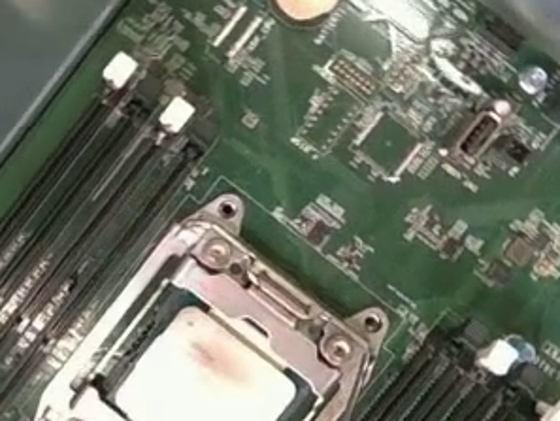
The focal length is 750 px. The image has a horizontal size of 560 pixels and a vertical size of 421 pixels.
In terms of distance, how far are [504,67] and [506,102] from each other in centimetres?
1.8

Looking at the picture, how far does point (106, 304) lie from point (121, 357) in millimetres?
17

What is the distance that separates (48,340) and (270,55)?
0.110m

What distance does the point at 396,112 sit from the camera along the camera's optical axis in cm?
23.4

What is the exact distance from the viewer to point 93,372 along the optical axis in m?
0.221

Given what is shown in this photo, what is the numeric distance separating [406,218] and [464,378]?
5.0cm

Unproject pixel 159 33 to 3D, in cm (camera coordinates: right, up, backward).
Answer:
(-3.7, 5.4, -22.4)

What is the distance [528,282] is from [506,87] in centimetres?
5.9

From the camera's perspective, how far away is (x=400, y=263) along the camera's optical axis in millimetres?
236

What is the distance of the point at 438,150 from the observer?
0.775ft

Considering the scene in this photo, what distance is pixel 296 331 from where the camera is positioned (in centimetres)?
22.6

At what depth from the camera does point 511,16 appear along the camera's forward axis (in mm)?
250

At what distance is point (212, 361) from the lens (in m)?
0.222

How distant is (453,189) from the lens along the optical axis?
237 millimetres

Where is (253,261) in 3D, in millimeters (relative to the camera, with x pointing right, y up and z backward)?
(-8, -15, -224)

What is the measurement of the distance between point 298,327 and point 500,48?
103mm

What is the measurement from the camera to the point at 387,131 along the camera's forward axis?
9.21 inches

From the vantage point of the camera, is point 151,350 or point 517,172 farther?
point 517,172

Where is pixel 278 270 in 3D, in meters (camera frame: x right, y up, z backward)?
(-0.001, -0.018, -0.228)
